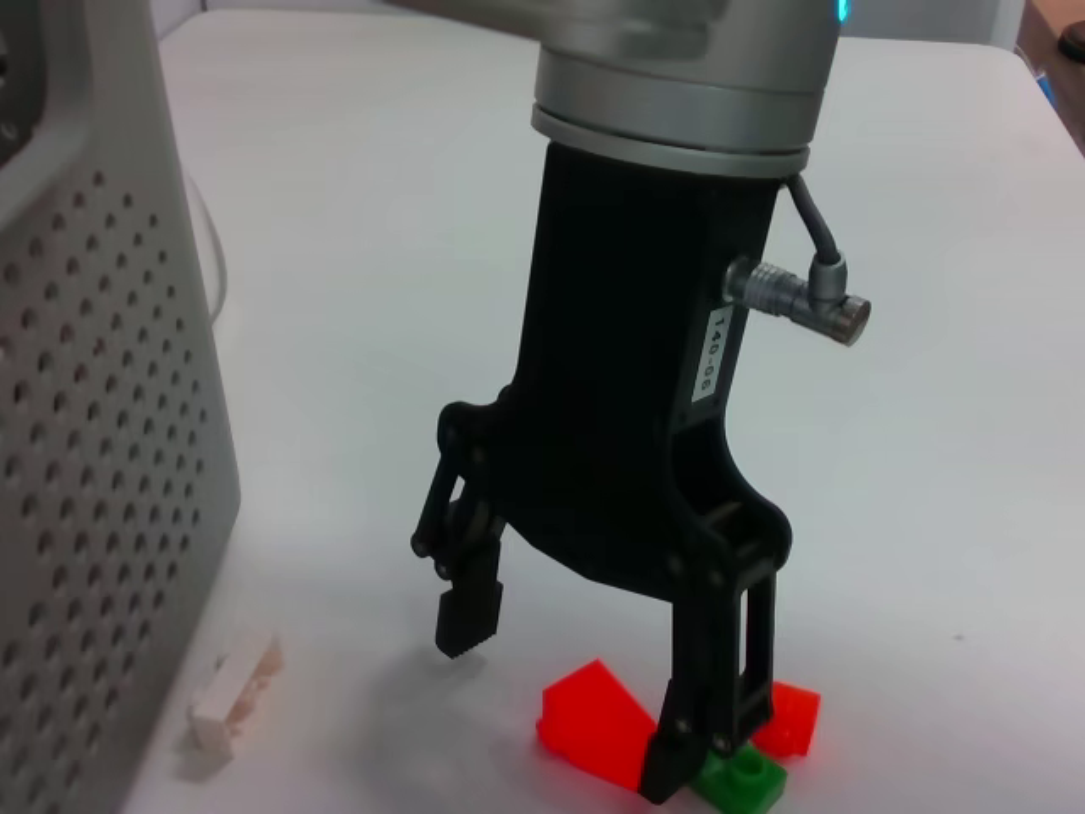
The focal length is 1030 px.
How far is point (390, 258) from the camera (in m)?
0.490
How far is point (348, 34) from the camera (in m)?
0.740
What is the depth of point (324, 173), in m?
0.563
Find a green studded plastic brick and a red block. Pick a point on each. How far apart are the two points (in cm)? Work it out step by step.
Green studded plastic brick: at (743, 784), depth ≈ 25.9 cm
Red block: at (594, 724), depth ≈ 26.7 cm
Offset in the image plane ≈ 3.8 cm
Depth offset = 26.7 - 25.9 = 0.8 cm
Total distance = √(offset in the image plane² + depth offset²) = √(3.8² + 0.8²) = 3.9 cm
